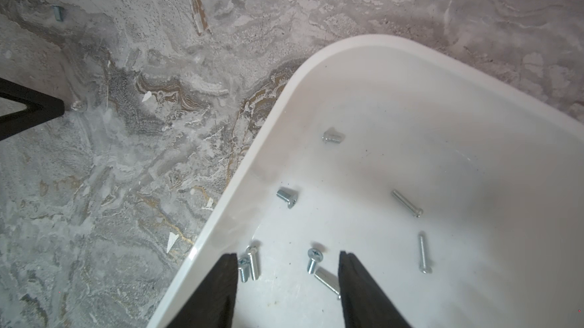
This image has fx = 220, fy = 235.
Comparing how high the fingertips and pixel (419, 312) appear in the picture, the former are higher.
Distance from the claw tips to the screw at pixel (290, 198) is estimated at 83 mm.
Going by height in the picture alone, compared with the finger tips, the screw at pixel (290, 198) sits higher.
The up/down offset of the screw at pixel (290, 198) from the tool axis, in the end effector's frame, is 32 mm down.
